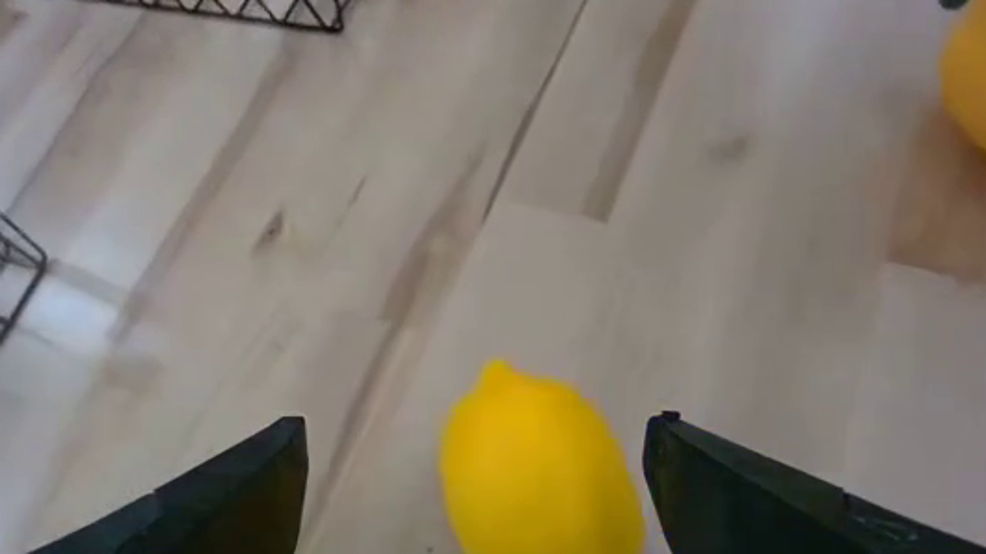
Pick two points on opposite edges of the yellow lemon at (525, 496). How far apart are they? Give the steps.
Actual span: about 4.8 cm
Opposite edges: (455, 531), (620, 449)
Span in pixels = sqrt((620 - 455)^2 + (531 - 449)^2) = 184 px
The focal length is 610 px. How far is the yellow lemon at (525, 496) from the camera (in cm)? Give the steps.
Distance from the camera = focal length * actual span / span in pixels = 610 * 4.8 / 184 = 15.9 cm
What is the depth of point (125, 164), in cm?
28.6
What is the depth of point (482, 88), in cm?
25.8
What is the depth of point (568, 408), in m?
0.159
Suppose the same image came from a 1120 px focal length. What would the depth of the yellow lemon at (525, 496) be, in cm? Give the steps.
Distance from the camera = focal length * actual span / span in pixels = 1120 * 4.8 / 184 = 29.2 cm
